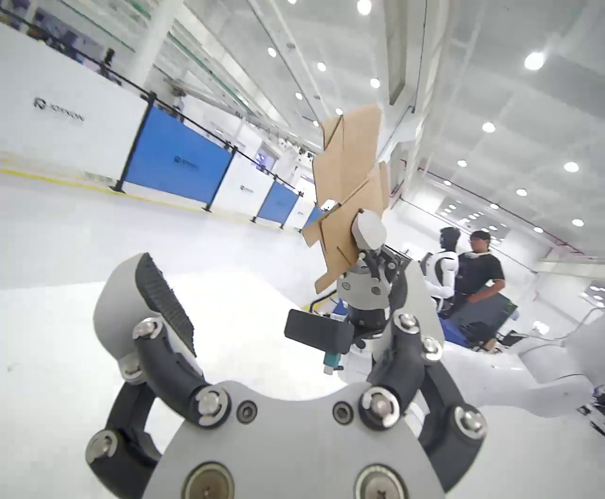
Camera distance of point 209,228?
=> 3.00 meters.
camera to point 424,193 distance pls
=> 6.32 meters.
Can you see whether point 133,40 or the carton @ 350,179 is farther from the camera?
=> Point 133,40.
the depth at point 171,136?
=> 2.68 meters.
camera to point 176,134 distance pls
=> 2.71 meters.
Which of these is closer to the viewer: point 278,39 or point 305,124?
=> Point 278,39.
